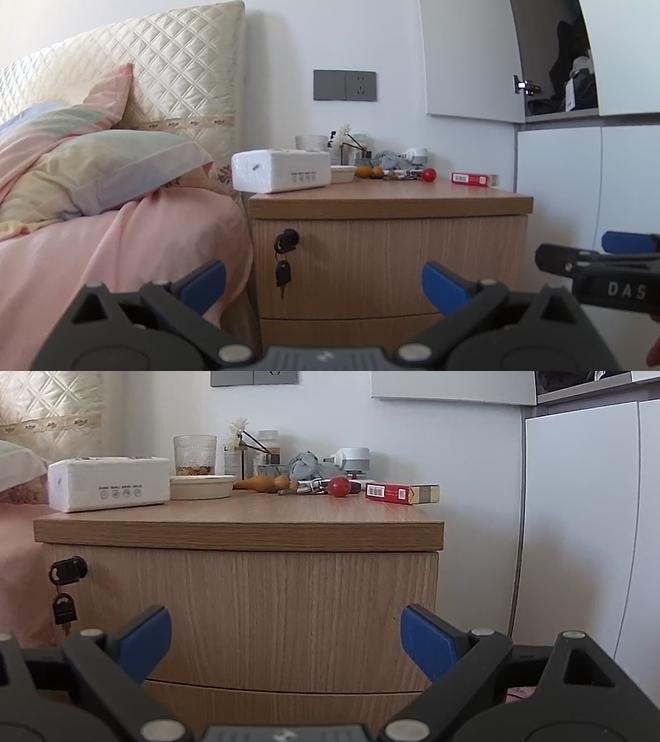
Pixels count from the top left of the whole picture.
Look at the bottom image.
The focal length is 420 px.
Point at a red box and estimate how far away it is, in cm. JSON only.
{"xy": [400, 492], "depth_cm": 47.4}
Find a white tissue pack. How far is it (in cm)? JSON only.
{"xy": [110, 484], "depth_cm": 44.3}
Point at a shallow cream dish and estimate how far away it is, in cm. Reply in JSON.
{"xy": [202, 487], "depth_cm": 56.2}
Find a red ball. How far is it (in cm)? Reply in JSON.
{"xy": [341, 487], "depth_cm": 57.4}
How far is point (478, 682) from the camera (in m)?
0.07
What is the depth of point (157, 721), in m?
0.06
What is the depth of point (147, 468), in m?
0.48
